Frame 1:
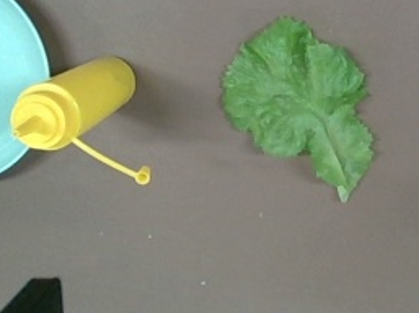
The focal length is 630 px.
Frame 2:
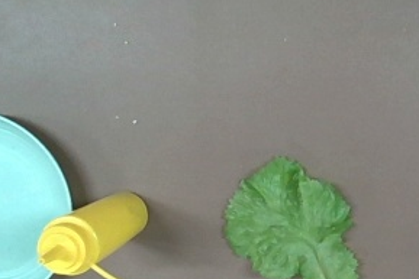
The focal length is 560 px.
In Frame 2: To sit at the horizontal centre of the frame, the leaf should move left.
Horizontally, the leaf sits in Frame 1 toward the right.
